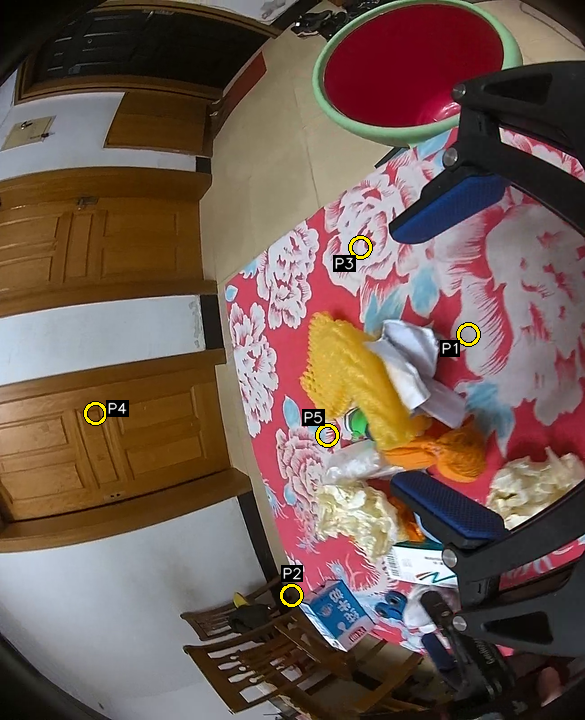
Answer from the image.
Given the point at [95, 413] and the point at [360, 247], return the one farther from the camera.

the point at [95, 413]

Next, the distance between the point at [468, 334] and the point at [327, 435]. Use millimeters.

168mm

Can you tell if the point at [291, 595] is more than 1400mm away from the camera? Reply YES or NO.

YES

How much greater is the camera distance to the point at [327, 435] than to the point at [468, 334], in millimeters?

114mm

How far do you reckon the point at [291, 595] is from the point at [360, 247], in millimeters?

2627mm

